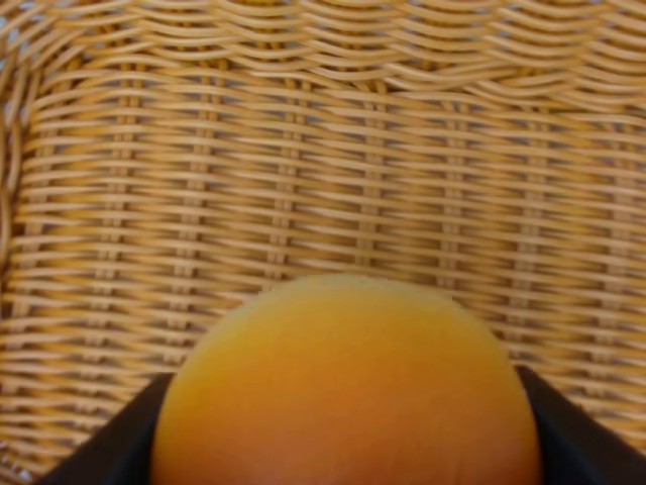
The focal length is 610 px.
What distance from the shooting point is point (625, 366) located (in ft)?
0.605

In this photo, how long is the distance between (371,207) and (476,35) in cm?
5.7

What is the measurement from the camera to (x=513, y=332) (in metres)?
0.186

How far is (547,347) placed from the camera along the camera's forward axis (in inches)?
7.29

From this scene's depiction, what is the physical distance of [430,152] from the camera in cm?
18.5

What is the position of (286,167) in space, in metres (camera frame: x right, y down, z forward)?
(-0.011, -0.024, 0.186)

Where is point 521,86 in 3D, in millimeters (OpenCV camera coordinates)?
(59, -47, 181)

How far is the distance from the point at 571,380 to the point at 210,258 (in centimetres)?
11.3

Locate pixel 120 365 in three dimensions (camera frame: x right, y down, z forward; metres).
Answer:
(-0.061, 0.036, 0.186)

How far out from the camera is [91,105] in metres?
0.187

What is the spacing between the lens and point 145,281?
18.7 cm

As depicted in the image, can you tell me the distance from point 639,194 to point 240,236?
121 millimetres

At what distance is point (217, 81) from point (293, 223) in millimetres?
49

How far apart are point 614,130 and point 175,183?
0.134 meters

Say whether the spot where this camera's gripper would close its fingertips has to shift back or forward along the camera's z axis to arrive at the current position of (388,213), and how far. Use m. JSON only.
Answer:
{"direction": "forward", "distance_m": 0.067}

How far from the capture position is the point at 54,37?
0.596 feet

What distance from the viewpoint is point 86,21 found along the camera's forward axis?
17.8 centimetres

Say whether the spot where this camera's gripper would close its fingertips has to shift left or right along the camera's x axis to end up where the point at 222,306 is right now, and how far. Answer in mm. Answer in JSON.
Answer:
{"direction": "left", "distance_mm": 35}

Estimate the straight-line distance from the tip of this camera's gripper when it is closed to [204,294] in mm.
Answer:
82

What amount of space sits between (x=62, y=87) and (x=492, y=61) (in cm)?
12.9

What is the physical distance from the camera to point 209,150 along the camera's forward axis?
187 millimetres

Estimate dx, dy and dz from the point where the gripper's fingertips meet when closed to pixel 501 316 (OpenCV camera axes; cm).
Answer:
(5.0, -1.0, 6.6)
